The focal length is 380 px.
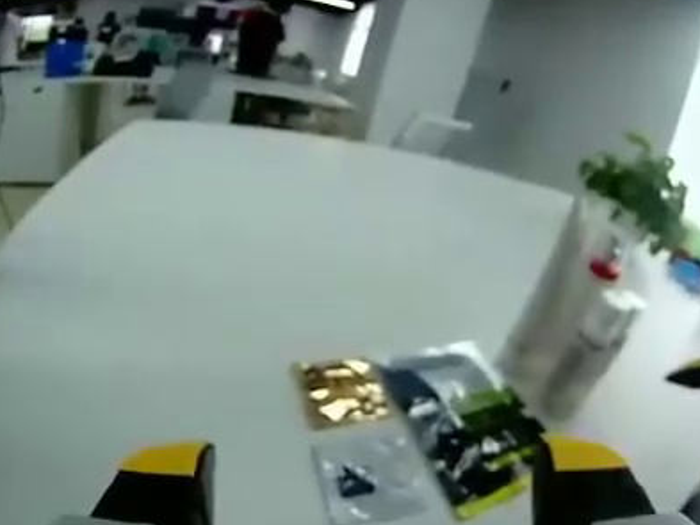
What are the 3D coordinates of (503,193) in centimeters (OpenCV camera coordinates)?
(47.6, -22.0, 110.6)

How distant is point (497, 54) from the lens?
3.140 m

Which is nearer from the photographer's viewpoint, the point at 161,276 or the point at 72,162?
the point at 161,276

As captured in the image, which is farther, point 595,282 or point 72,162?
point 72,162

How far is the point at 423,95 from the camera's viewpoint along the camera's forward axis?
2840 millimetres

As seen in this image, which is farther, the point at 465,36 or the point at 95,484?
the point at 465,36

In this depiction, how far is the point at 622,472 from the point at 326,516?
0.576 ft

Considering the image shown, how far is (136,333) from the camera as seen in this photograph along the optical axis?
27.7cm

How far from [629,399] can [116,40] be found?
228.25 inches

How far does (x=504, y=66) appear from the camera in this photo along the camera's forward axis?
307.6 centimetres

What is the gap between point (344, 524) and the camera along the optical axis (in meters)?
0.185

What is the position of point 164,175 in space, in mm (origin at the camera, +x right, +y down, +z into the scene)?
(-322, -151, 590)

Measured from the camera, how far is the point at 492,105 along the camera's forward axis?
324.6cm

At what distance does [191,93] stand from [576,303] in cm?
208.0

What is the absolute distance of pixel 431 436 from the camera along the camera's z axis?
0.838 ft

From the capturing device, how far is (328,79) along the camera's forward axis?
4.139 meters

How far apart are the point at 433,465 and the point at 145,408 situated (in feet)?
0.671

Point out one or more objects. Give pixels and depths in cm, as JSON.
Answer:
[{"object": "potted plant", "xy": [631, 184], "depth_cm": 80.3}]
